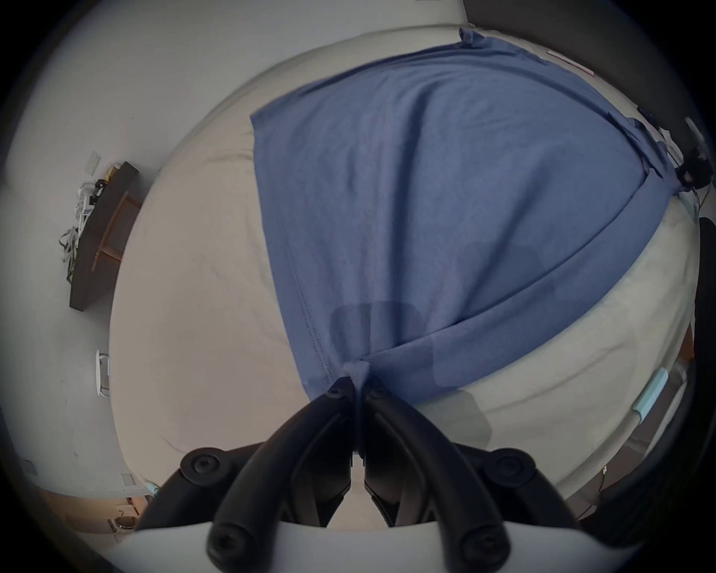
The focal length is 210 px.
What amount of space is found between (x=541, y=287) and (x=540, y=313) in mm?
17

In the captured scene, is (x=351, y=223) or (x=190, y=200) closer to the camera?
(x=351, y=223)

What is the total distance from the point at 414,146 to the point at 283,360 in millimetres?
200

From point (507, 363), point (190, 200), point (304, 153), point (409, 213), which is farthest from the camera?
point (190, 200)

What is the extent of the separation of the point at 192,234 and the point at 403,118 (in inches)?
11.09

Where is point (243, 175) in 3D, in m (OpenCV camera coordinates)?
(-0.144, -0.140, 0.217)

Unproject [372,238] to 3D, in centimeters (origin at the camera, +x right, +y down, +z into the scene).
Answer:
(1.0, -3.3, 14.1)

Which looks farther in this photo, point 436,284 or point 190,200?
point 190,200

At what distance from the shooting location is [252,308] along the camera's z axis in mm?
151

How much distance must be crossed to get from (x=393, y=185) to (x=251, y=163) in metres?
0.201

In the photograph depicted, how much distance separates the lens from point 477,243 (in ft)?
0.396

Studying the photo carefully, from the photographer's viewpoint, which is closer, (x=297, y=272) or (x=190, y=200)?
(x=297, y=272)

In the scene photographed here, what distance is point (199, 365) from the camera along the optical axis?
0.152 m

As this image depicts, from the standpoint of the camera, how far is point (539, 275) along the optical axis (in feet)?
0.352

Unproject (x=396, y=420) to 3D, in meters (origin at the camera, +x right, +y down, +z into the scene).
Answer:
(0.014, 0.049, 0.067)

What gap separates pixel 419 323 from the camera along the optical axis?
4.77 inches

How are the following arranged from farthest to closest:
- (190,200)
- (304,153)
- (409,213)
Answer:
1. (190,200)
2. (304,153)
3. (409,213)

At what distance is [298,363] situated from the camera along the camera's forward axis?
0.131 metres

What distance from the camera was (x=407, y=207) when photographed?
141mm

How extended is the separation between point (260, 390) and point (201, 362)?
0.243 ft

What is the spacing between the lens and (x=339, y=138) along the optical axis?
18.2 cm

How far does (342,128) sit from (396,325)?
208mm

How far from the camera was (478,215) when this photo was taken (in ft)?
0.413
